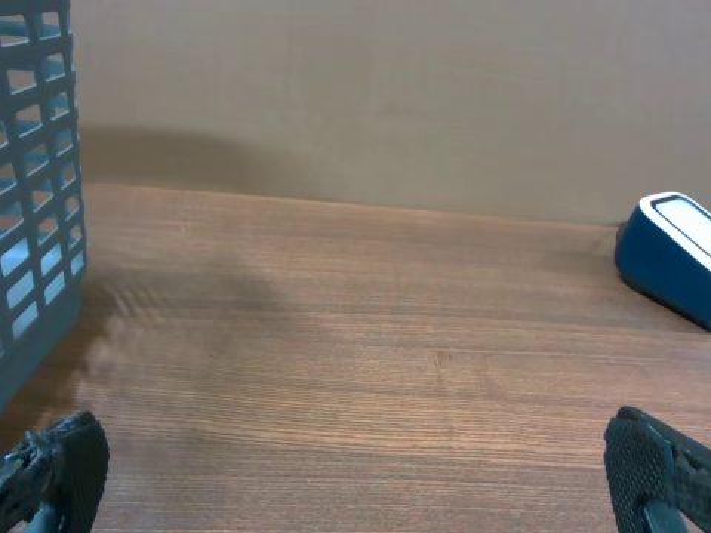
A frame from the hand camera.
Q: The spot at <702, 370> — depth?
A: 39.2cm
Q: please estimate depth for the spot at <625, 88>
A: 54.4cm
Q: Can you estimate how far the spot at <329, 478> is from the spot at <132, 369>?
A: 16.1cm
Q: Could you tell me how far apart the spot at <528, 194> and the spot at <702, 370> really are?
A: 29.4cm
